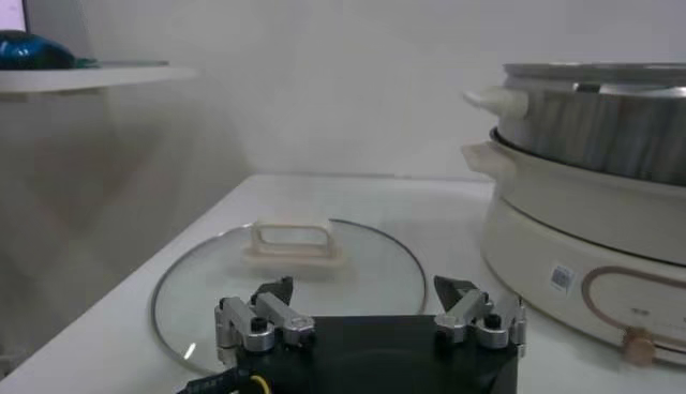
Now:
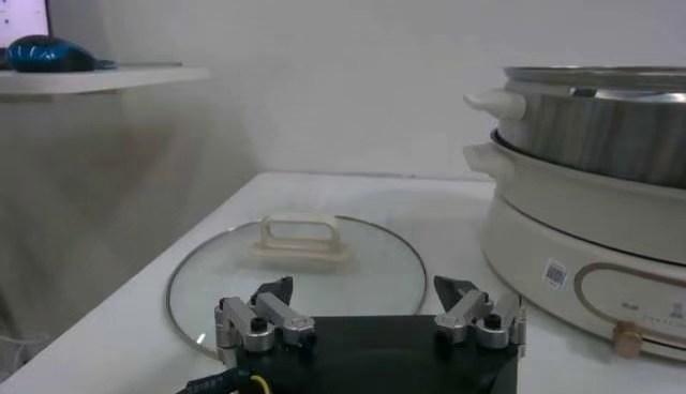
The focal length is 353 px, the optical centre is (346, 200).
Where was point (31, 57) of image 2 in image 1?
[3, 53]
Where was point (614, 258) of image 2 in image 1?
[624, 261]
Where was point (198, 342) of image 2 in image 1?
[187, 354]
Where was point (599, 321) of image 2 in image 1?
[608, 327]
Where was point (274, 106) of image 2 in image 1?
[265, 106]
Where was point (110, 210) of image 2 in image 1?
[96, 215]
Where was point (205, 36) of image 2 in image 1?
[192, 35]
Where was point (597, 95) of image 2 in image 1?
[602, 91]
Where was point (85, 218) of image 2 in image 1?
[69, 224]
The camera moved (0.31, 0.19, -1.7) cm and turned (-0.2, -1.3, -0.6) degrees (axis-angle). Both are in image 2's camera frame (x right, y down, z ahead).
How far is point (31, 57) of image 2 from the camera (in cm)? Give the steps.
Same point in image 1: (3, 53)
Lens distortion: small
Without the rotation = (3, 53) rotated by (0.2, 1.3, 0.6) degrees = (19, 51)
Disparity in x = 19 - 31 = -12 px
Pixels from centre = 19 - 346 = -327 px
Depth = (focal length * move right - pixels from centre * move ahead) / disparity = (353 * 0.31 - (-327) * (-1.7)) / (-12) = (109.43 - 555.9) / (-12) = -446.47 / (-12) = 37.2 cm
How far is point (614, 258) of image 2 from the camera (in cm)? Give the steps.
Same point in image 1: (624, 261)
Lens distortion: small
Without the rotation = (624, 261) rotated by (0.2, 1.3, 0.6) degrees = (636, 264)
Disparity in x = 636 - 614 = 22 px
Pixels from centre = 636 - 346 = 290 px
Depth = (focal length * move right - pixels from centre * move ahead) / disparity = (353 * 0.31 - 290 * (-1.7)) / 22 = (109.43 - (-493)) / 22 = 602.43 / 22 = 27.4 cm
